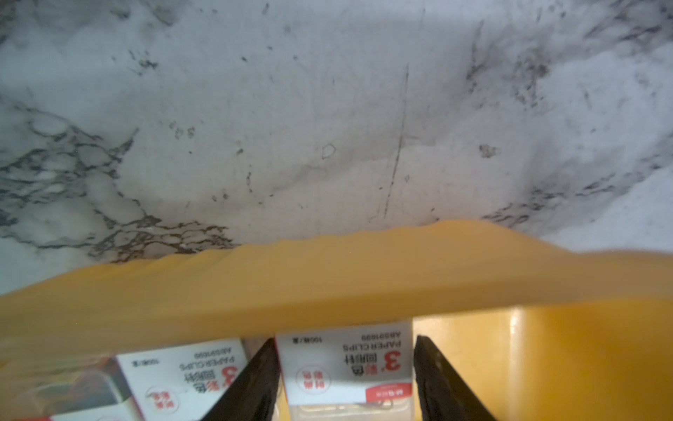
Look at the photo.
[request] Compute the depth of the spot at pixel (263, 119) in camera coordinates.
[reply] about 0.086 meters
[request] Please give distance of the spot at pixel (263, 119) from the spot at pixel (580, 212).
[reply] about 0.129 meters
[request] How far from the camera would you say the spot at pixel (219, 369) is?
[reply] about 0.084 meters
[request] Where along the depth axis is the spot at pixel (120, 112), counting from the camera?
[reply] about 0.085 meters
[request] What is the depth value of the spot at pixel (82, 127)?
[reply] about 0.087 meters
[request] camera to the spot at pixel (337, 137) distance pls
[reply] about 0.089 meters
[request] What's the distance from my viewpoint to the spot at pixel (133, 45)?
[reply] about 0.080 meters
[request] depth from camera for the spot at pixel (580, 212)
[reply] about 0.095 meters
